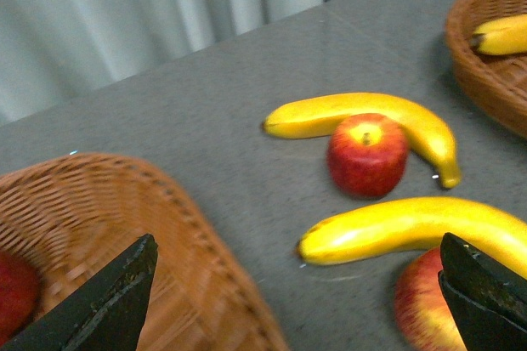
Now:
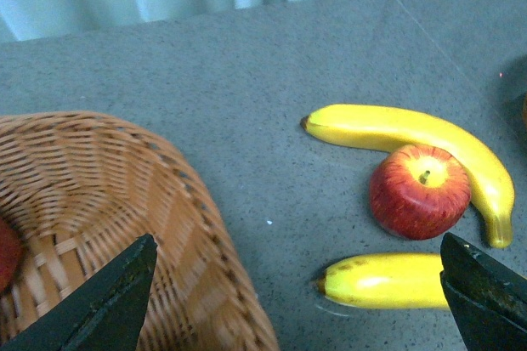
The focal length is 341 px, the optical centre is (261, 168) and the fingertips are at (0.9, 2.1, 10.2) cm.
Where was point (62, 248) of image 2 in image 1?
[72, 275]
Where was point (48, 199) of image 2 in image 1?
[56, 238]
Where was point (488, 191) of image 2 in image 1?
[432, 142]
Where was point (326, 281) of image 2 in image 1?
[302, 246]
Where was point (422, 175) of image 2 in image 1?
[363, 138]
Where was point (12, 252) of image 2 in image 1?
[30, 284]
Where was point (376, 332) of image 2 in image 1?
[359, 282]
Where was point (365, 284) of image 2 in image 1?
[335, 239]
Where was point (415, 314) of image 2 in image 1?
[388, 258]
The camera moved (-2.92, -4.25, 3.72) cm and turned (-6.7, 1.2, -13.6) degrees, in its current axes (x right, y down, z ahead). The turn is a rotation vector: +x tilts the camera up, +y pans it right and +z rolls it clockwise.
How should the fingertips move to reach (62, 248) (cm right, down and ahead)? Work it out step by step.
In image 1: (72, 275)
Lens distortion: small
Corrected for the turn = (72, 275) rotated by (6.7, -1.2, 13.6) degrees = (52, 187)
Shift in y = 187 - 248 = -61 px
Pixels from centre = 187 - 168 = 19 px
Depth = (focal length · move down - pixels from centre · move ahead) / shift = (341 · (-4.25) - 19 · 3.72) / (-61) = (-1449.25 - 70.68) / (-61) = -1519.93 / (-61) = 24.9 cm
Right of the camera ≈ -14.7 cm
Down from the camera ≈ 5.9 cm
From the fingertips = (right, down, depth) - fingertips = (-14.7, 5.9, 24.9) - (0.9, 2.1, 10.2) = (-15.6, 3.8, 14.7) cm
Between the fingers? no
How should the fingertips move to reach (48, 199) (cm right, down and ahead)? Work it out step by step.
In image 1: (56, 238)
Lens distortion: small
Corrected for the turn = (56, 238) rotated by (6.7, -1.2, 13.6) degrees = (42, 147)
Shift in y = 147 - 199 = -52 px
Pixels from centre = 147 - 168 = -21 px
Depth = (focal length · move down - pixels from centre · move ahead) / shift = (341 · (-4.25) - (-21) · 3.72) / (-52) = (-1449.25 - (-78.12)) / (-52) = -1371.13 / (-52) = 26.4 cm
Right of the camera ≈ -16.7 cm
Down from the camera ≈ 2.4 cm
From the fingertips = (right, down, depth) - fingertips = (-16.7, 2.4, 26.4) - (0.9, 2.1, 10.2) = (-17.6, 0.3, 16.2) cm
Between the fingers? no
